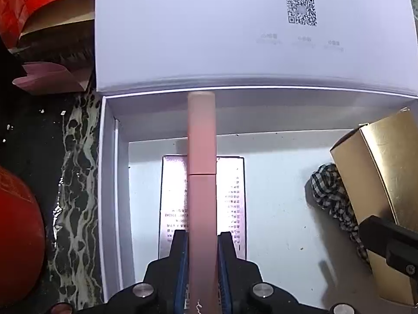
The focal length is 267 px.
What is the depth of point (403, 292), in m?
0.097
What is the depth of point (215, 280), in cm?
10.8
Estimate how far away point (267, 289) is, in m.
0.076
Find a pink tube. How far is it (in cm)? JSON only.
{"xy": [201, 204], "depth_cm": 11.2}
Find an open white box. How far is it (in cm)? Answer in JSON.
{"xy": [114, 189], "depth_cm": 12.9}
